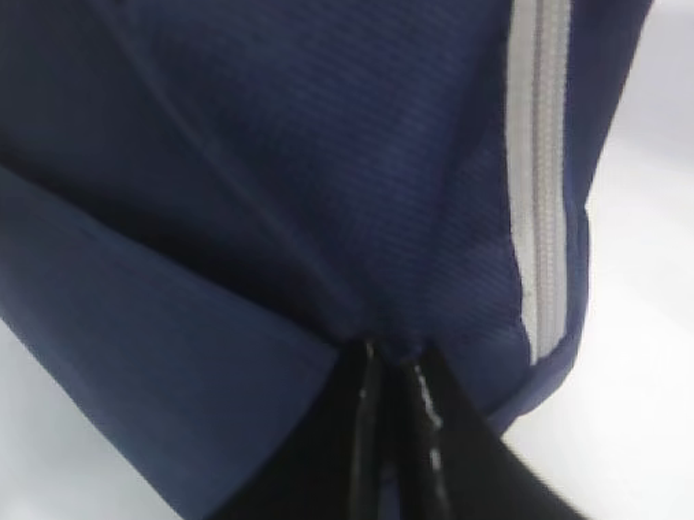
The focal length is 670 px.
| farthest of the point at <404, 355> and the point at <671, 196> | The point at <671, 196>. |
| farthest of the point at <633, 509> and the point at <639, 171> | The point at <639, 171>. |
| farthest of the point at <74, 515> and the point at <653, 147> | The point at <653, 147>. |
